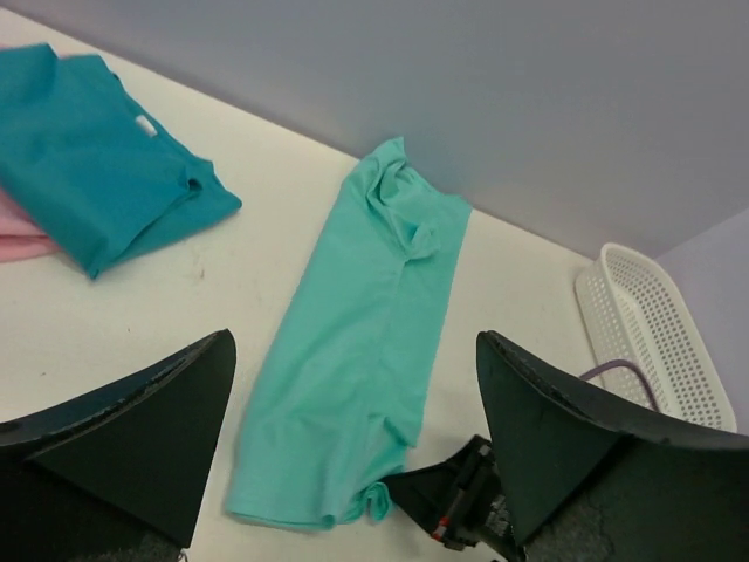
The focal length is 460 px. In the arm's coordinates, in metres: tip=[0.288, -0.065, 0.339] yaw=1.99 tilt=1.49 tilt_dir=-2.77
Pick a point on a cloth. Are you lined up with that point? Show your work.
Cloth: at (334, 415)
Going straight down, the gripper lands at: (170, 492)
Offset right in the image ≈ 0.147 m
Offset up in the image ≈ 0.093 m
Image right, in the arm's axes = (cos(yaw), sin(yaw)) = (cos(1.99), sin(1.99)) = (-0.407, 0.913)
Image up, in the arm's axes = (-sin(yaw), cos(yaw)) = (-0.913, -0.407)
Move = offset right × image right + offset up × image up = 0.147 × (-0.407, 0.913) + 0.093 × (-0.913, -0.407) = (-0.145, 0.096) m
New position = tip + move = (0.288, -0.065) + (-0.145, 0.096) = (0.143, 0.031) m
Distance to move = √((-0.145)² + 0.096²) = 0.174 m
Lined up (within 0.02 m)? 0.174 ≥ 0.02, so no
